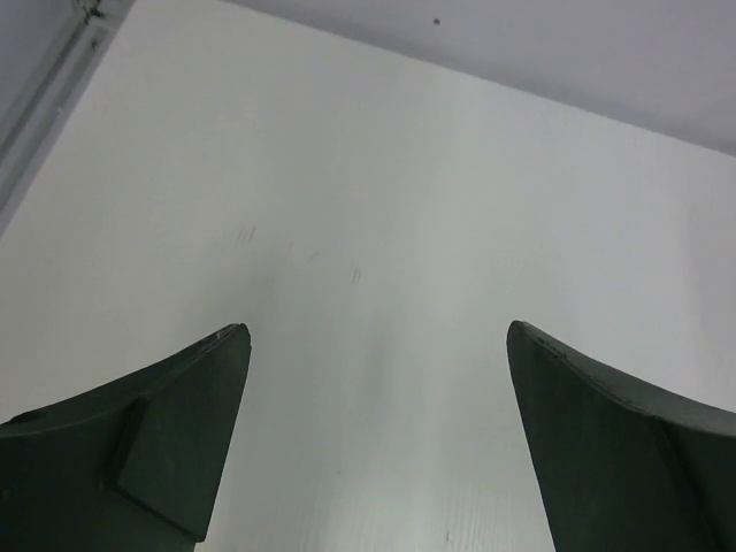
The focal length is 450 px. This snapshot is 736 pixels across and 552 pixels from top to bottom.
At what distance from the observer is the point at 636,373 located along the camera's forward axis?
0.373 metres

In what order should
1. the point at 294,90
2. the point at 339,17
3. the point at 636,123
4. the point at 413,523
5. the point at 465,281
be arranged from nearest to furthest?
the point at 413,523 < the point at 465,281 < the point at 294,90 < the point at 339,17 < the point at 636,123

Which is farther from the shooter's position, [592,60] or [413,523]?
[592,60]

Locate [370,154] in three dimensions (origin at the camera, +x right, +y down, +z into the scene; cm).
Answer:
(-0.3, -11.1, 40.7)

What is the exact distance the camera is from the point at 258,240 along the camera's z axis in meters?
0.354

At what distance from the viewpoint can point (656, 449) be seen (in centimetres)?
6.9

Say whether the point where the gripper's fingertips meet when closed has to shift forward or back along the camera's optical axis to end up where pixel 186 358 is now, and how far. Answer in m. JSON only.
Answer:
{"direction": "back", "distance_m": 0.039}

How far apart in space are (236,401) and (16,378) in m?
0.241

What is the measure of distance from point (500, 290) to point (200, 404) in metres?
0.308

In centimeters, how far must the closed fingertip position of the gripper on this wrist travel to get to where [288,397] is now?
18.7

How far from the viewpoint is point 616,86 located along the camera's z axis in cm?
46.3

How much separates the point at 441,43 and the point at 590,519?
1.524 ft

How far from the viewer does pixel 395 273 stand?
0.366 meters

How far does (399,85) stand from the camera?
1.466 feet

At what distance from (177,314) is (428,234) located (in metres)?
0.208

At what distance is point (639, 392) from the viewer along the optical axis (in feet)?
0.285

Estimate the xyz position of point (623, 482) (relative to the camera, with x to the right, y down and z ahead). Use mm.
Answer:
(44, 36, 79)

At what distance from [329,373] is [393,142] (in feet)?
0.727

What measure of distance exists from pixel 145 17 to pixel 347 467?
437mm

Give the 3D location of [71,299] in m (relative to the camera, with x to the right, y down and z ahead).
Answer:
(-0.211, 0.016, 0.310)

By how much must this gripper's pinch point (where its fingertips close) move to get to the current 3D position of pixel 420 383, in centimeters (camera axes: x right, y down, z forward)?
(3.4, 6.0, 18.6)

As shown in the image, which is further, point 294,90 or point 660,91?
point 660,91

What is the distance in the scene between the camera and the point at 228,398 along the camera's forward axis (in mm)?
129

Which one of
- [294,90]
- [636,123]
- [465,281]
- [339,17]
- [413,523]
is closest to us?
[413,523]

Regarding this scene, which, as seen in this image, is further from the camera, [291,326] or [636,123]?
[636,123]

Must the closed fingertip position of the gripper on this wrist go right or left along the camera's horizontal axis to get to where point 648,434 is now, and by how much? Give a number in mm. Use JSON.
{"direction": "right", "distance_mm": 43}

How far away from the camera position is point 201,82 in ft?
1.319
